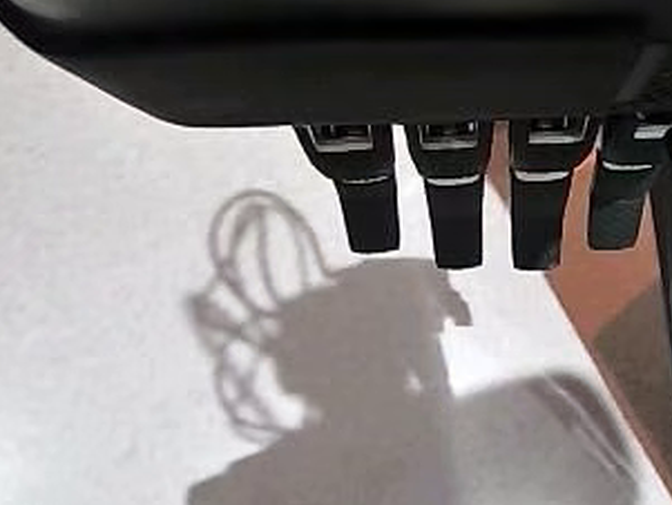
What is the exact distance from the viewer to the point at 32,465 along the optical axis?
1.744 feet

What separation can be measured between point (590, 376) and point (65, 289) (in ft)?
1.27

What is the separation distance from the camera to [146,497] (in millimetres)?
522

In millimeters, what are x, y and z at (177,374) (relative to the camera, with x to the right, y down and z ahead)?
(-108, 87, 544)

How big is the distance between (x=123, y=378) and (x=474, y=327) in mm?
252

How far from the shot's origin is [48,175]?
1.931ft

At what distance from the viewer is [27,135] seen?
598mm

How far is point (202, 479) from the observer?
20.61 inches

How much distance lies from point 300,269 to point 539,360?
196mm

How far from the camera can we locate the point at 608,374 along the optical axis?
0.53 m

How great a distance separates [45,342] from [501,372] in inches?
12.68

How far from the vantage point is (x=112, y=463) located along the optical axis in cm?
52.9

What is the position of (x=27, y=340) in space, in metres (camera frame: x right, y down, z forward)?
(-0.206, 0.063, 0.555)

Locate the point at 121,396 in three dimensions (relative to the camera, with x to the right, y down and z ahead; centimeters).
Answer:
(-14.4, 10.1, 54.1)

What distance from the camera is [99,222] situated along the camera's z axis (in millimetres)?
577

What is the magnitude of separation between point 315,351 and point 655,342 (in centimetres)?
26.7

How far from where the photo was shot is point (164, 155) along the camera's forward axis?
59.1cm

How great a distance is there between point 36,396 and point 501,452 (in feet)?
1.07
